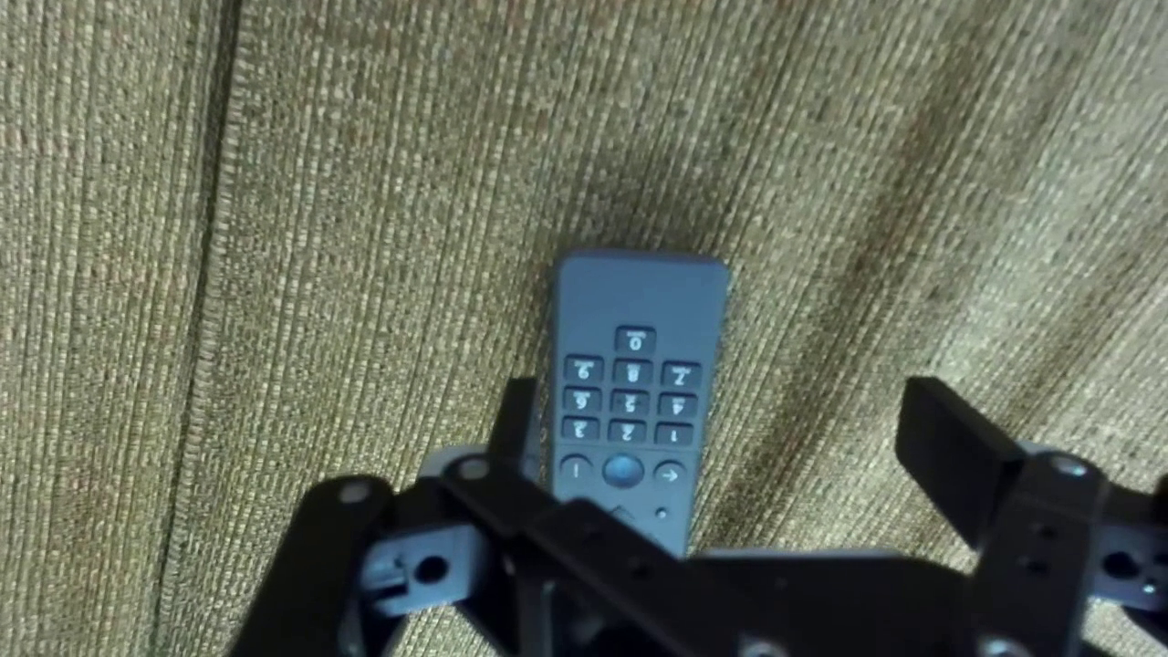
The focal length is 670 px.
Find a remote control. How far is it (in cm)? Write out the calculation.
Position in the image: (639, 302)
Edges: (551, 384), (707, 408)
Span in the image = sqrt((707 - 551)^2 + (408 - 384)^2) = 158 px
Physical span: about 4.4 cm
Distance from the camera = focal length * physical span / span in the image = 670 * 4.4 / 158 = 18.7 cm
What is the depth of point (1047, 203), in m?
0.181
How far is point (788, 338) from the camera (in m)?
0.198
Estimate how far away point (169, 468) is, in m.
0.220
